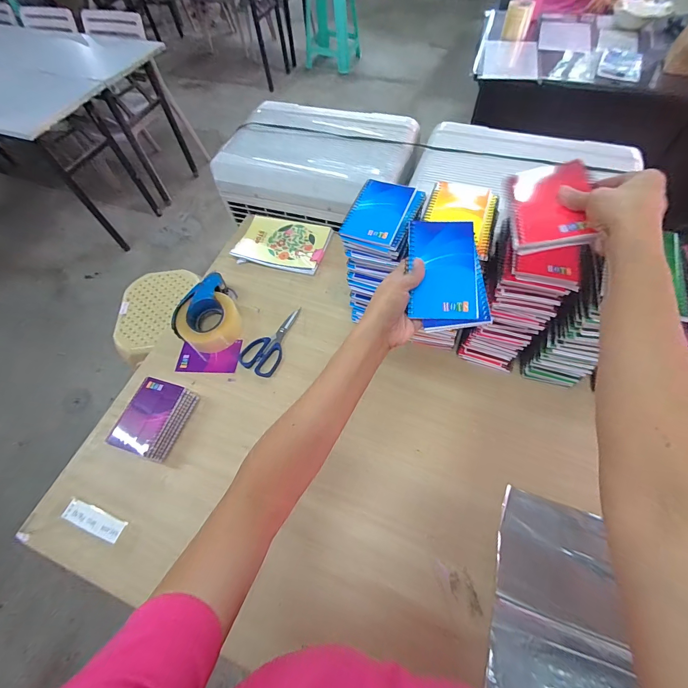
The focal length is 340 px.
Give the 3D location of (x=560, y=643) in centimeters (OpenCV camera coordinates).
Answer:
(30.4, 42.0, 47.9)

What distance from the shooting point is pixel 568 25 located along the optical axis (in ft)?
6.28

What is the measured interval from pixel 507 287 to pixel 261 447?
414 mm

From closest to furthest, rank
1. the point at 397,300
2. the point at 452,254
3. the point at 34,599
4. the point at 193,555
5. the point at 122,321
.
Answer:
the point at 193,555
the point at 397,300
the point at 452,254
the point at 122,321
the point at 34,599

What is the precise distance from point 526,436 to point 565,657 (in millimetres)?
308

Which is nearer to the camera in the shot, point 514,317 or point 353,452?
point 514,317

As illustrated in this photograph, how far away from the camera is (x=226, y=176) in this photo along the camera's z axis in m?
0.95

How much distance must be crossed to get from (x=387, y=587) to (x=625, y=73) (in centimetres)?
224.0

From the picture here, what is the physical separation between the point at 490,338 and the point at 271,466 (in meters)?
0.47

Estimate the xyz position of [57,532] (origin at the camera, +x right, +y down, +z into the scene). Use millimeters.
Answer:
(-512, 337, 609)

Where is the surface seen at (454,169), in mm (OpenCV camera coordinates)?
(279, -442, 863)

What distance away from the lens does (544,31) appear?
188.9 cm

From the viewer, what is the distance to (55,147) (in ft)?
6.80

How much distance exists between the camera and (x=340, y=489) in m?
0.62

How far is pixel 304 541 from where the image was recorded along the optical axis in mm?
581

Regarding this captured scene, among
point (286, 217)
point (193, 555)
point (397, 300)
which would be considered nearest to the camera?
point (193, 555)

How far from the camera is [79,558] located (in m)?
0.59

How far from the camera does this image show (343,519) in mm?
599

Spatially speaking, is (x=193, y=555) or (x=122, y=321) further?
(x=122, y=321)

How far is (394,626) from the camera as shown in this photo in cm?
52.5

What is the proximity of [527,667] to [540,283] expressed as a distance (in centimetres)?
54.3

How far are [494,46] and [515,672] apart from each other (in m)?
2.53

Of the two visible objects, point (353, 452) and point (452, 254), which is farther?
point (353, 452)
